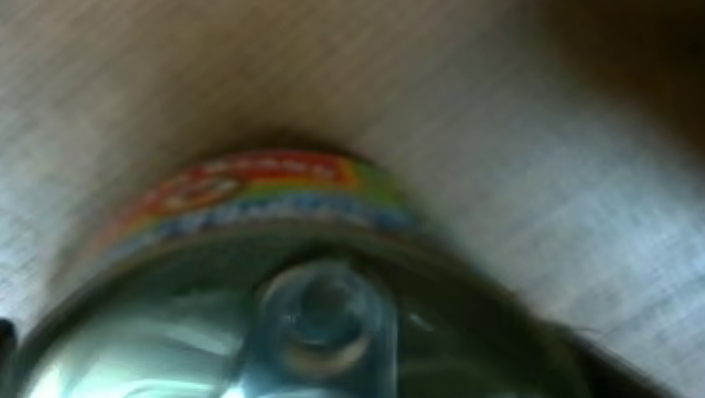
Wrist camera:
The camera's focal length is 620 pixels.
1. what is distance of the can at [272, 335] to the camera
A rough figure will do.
68 mm
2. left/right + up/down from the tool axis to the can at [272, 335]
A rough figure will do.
left by 0 mm and up by 21 mm
